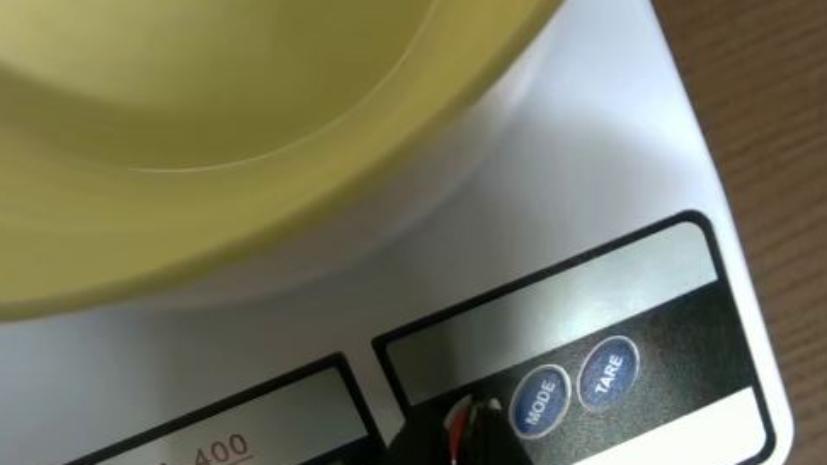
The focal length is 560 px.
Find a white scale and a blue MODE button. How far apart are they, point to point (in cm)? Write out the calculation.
White scale: pixel (153, 418), depth ≈ 9.9 cm
Blue MODE button: pixel (543, 392), depth ≈ 10.6 cm
Gap in the image plane ≈ 7.1 cm
Depth gap = 10.6 - 9.9 = 0.7 cm
Distance = √(gap in the image plane² + depth gap²) = √(7.1² + 0.7²) = 7.1 cm
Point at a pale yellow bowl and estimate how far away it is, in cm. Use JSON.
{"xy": [172, 89], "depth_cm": 9.9}
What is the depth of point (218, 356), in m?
0.099
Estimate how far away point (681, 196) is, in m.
0.104
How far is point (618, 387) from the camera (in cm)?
10.7
